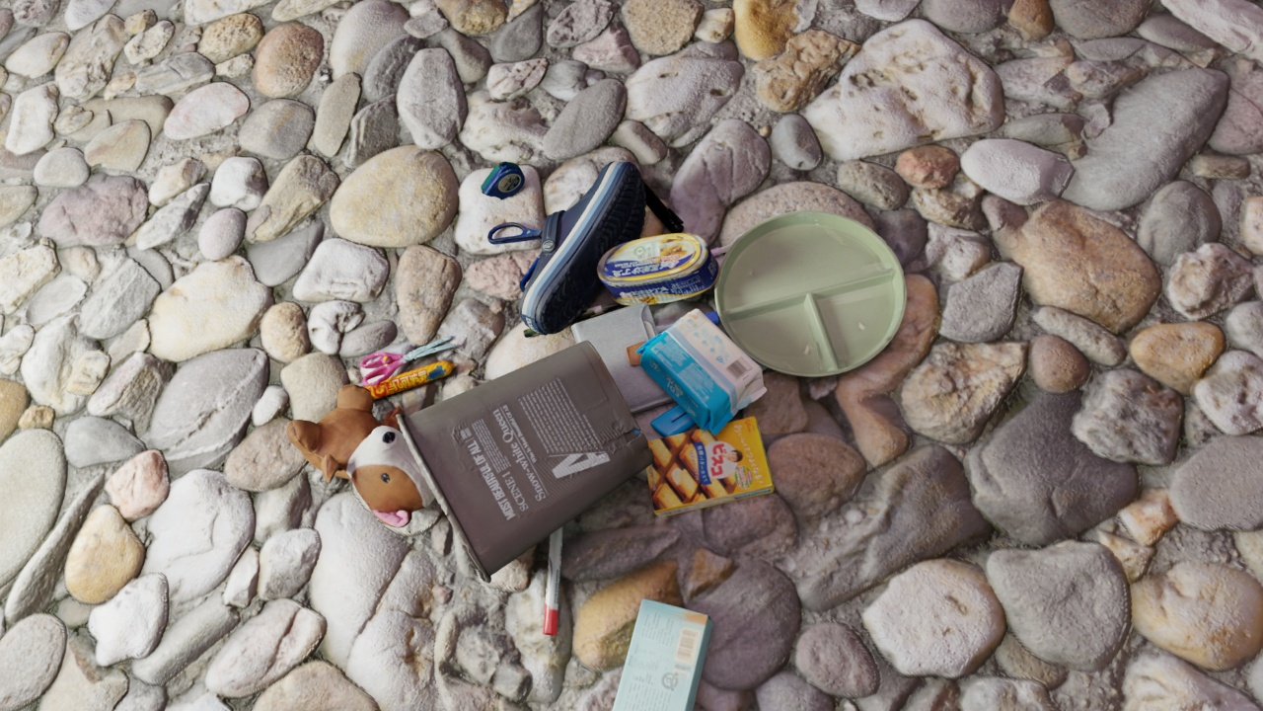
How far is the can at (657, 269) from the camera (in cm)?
112.9
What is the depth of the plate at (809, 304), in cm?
111.1
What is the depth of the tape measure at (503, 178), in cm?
126.9
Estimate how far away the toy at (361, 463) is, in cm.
109.9
